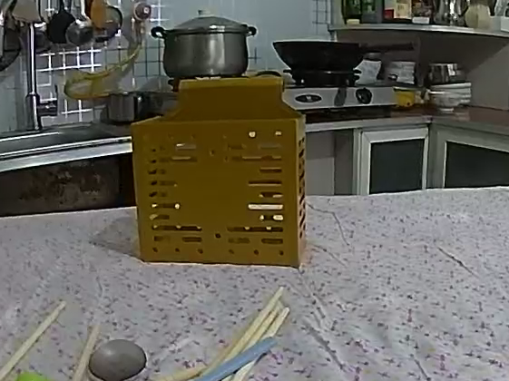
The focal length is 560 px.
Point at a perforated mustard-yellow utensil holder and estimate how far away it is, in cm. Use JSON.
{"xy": [220, 164], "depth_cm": 48.2}
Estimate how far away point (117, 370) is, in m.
0.308
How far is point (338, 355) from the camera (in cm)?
34.8
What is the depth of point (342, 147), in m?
1.640
